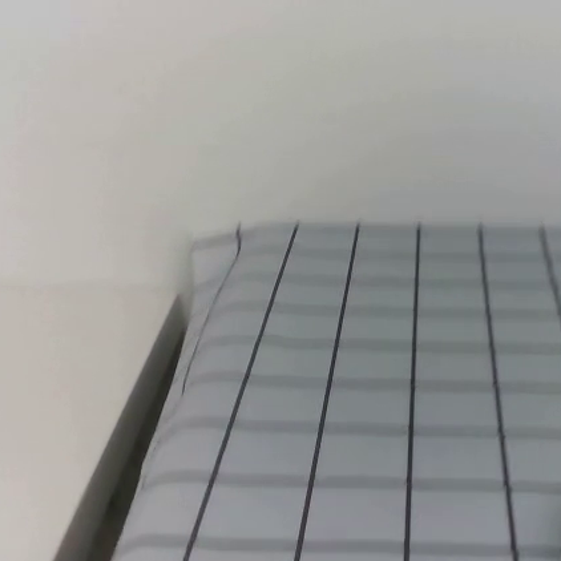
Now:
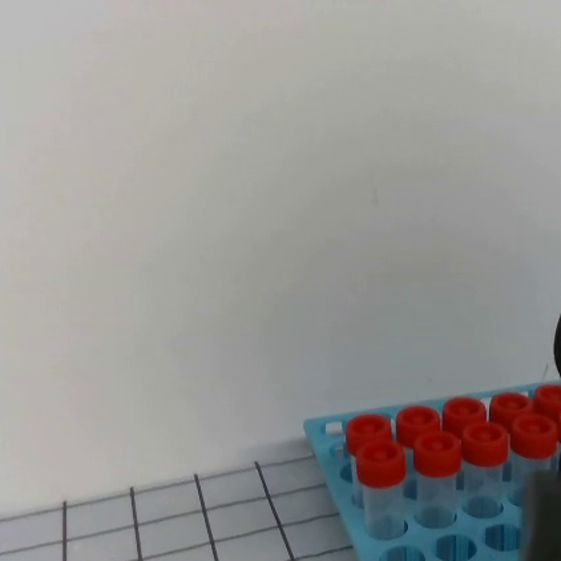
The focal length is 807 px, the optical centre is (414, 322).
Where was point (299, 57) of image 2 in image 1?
out of view
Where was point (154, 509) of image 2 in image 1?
[500, 249]
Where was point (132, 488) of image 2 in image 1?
[480, 227]
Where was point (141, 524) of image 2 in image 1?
[487, 258]
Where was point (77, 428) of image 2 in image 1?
[446, 153]
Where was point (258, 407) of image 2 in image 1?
out of view
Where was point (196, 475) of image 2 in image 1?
[542, 227]
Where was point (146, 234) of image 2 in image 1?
out of view
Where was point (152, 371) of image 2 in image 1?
[526, 106]
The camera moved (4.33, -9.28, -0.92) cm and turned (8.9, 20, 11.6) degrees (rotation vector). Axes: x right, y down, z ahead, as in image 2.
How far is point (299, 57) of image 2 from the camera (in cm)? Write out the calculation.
Match in image 1: out of view, so can't triangulate
Depth ≈ 54.5 cm
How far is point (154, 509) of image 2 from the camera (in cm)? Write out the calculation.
Match in image 1: (500, 249)
Lens distortion: small
With the camera's turn undone = (500, 249) rotated by (-8.9, -20, -11.6) degrees = (212, 388)
Shift in y = 388 − 509 = -121 px
Pixels from centre = 388 − 322 = 66 px
Depth = (focal length × move down − pixels from centre × move ahead) / shift = (807 × (-9.28) − 66 × (-0.92)) / (-121) = (-7488.96 − (-60.72)) / (-121) = -7428.24 / (-121) = 61.4 cm
